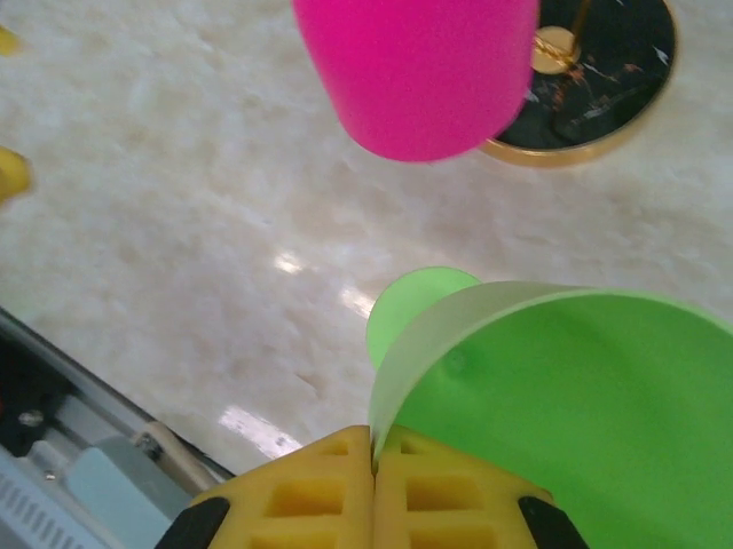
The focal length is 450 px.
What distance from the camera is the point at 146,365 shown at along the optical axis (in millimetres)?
356

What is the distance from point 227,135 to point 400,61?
0.29m

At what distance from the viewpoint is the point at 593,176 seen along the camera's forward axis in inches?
11.91

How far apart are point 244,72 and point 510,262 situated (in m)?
0.28

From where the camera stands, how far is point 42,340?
38.8 cm

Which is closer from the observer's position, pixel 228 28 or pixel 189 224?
pixel 189 224

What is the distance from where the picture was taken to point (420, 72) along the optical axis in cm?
13.3

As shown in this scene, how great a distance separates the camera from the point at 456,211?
321 millimetres

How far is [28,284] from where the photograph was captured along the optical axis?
403 mm

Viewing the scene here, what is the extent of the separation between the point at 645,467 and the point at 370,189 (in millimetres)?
262

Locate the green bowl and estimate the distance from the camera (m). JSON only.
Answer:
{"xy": [573, 389], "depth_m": 0.135}

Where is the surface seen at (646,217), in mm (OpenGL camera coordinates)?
(181, 40, -289)

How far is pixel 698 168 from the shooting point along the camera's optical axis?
0.29 m

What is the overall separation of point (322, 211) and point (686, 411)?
0.905 feet

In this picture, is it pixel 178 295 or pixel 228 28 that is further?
pixel 228 28

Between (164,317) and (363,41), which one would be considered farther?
(164,317)

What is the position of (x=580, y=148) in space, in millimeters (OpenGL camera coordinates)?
(137, 85, -288)

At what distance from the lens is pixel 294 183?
0.36m
